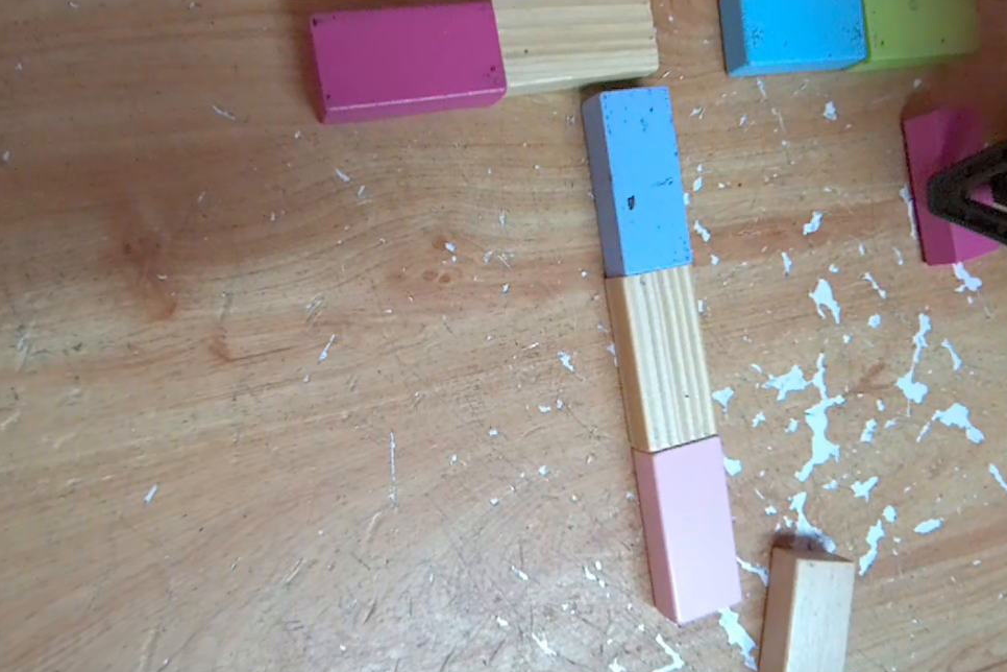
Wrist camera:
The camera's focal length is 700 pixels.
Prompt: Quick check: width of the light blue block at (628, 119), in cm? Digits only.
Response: 3.2

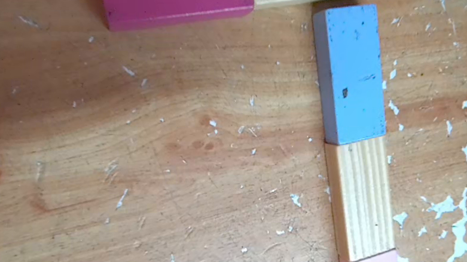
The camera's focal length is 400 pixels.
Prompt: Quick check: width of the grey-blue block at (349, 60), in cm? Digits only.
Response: 3.1

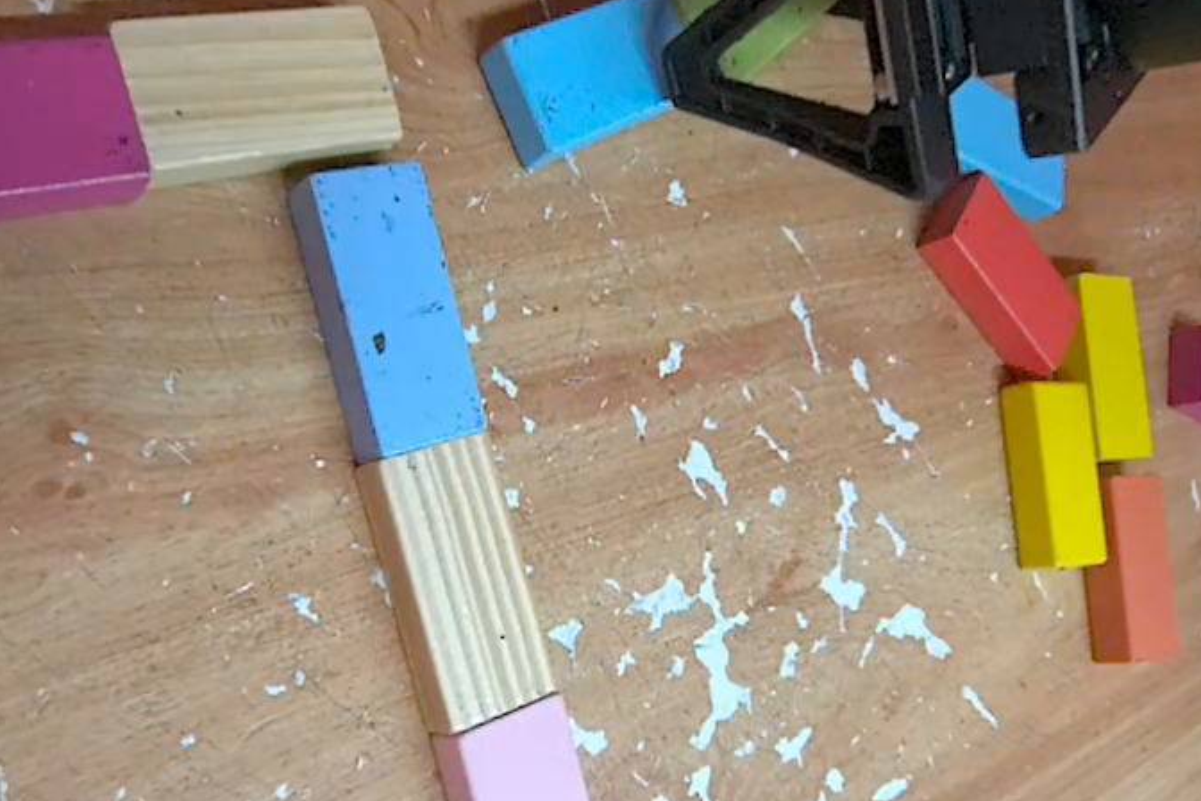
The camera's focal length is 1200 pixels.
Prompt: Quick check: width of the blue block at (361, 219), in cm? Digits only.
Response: 3.1

